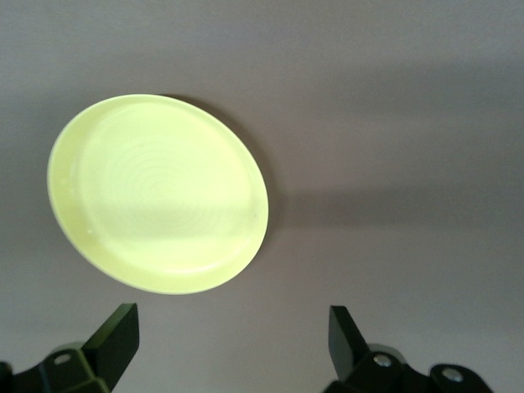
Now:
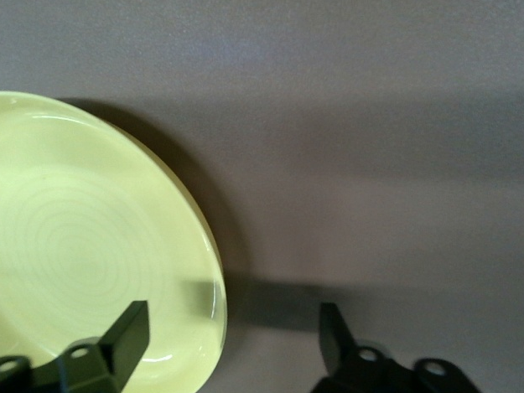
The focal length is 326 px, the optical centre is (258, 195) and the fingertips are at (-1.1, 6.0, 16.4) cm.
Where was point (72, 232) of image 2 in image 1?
[159, 178]
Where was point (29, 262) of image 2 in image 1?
[126, 202]
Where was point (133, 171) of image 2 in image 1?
[204, 133]
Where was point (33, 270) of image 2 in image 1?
[128, 207]
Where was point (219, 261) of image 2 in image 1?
[264, 184]
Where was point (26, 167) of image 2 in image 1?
[127, 140]
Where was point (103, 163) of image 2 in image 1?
[183, 132]
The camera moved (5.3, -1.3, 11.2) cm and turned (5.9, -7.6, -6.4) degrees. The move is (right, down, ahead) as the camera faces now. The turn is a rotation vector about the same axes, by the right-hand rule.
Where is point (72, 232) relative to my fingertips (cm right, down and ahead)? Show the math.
Match in image 1: (159, 178)
Lens distortion: small
Corrected for the turn = (159, 178) rotated by (-5.9, 7.6, 6.4) degrees = (205, 203)
Disparity in x = 205 - 72 = 133 px
Pixels from centre = 205 - 258 = -53 px
Depth = (focal length · move right - pixels from centre · move ahead) / disparity = (326 · 5.3 - (-53) · 11.2) / 133 = (1727.8 - (-593.6)) / 133 = 2321.4 / 133 = 17.5 cm
Right of the camera ≈ -10.2 cm
Down from the camera ≈ 2.0 cm
From the fingertips = (right, down, depth) - fingertips = (-10.2, 2.0, 17.5) - (-1.1, 6.0, 16.4) = (-9.1, -4.0, 1.1) cm
Between the fingers? no
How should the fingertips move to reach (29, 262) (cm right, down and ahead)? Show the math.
Match in image 1: (126, 202)
Lens distortion: small
Corrected for the turn = (126, 202) rotated by (-5.9, 7.6, 6.4) degrees = (172, 223)
Disparity in x = 172 - 29 = 143 px
Pixels from centre = 172 - 258 = -86 px
Depth = (focal length · move right - pixels from centre · move ahead) / disparity = (326 · 5.3 - (-86) · 11.2) / 143 = (1727.8 - (-963.2)) / 143 = 2691 / 143 = 18.8 cm
Right of the camera ≈ -13.4 cm
Down from the camera ≈ 3.9 cm
From the fingertips = (right, down, depth) - fingertips = (-13.4, 3.9, 18.8) - (-1.1, 6.0, 16.4) = (-12.3, -2.1, 2.4) cm
Between the fingers? no
